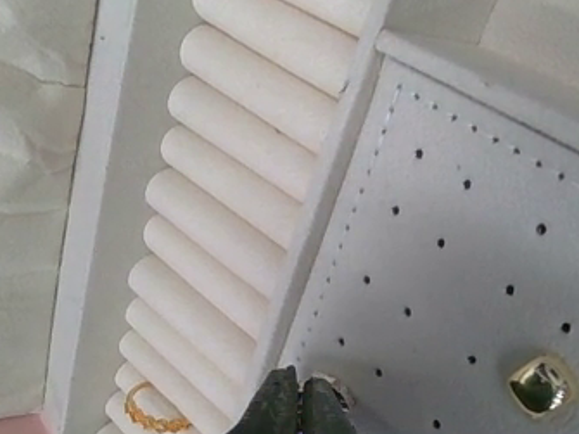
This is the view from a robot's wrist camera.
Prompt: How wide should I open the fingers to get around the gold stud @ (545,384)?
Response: The gold stud @ (545,384) measures 1 centimetre across.

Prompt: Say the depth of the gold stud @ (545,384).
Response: Looking through the camera, the gold stud @ (545,384) is about 12 centimetres away.

